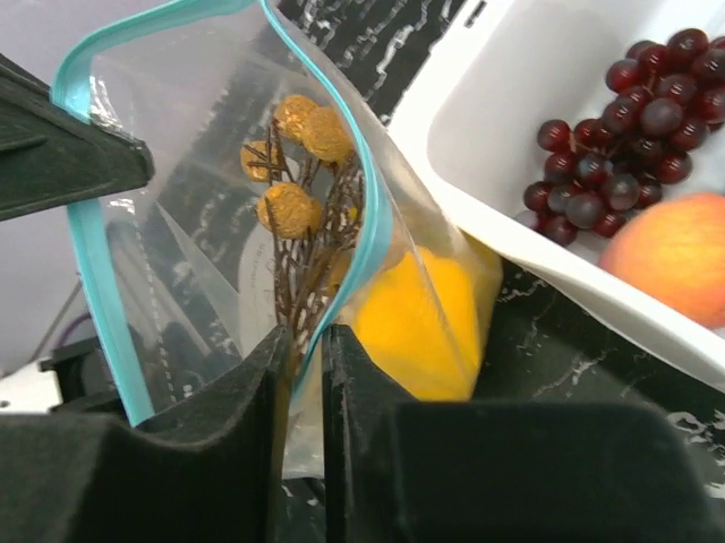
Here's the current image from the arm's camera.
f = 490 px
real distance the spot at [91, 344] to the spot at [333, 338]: 34.5 centimetres
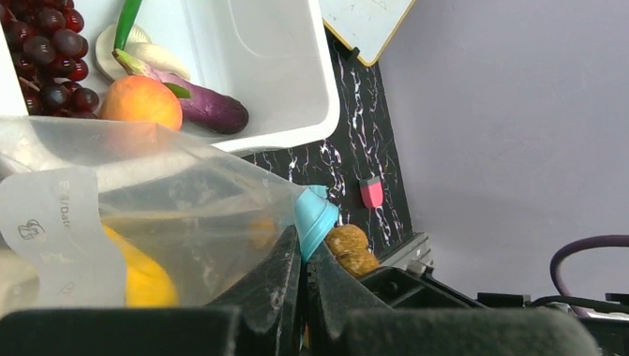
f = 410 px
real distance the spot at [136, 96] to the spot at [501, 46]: 65.7 centimetres
